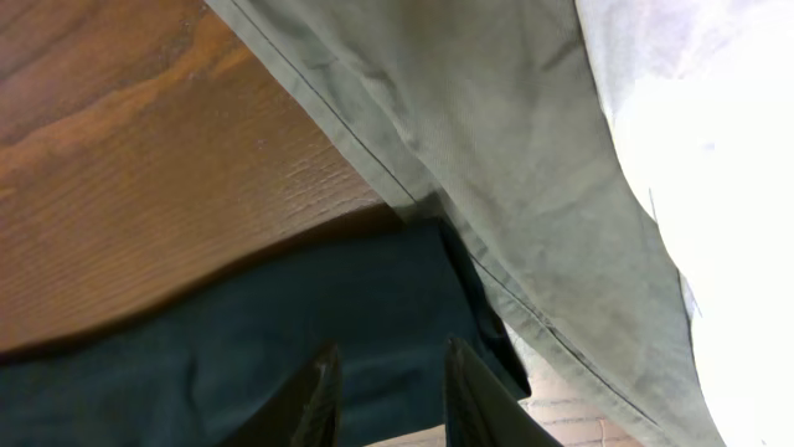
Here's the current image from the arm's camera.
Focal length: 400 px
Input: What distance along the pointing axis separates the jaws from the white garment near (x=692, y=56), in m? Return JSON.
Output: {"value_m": 0.086}
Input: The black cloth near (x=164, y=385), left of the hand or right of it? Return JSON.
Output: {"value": "left"}
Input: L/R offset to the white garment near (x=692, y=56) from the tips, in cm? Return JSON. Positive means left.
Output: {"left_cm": -10.9}
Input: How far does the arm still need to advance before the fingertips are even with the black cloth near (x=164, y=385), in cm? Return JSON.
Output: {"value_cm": 11.1}
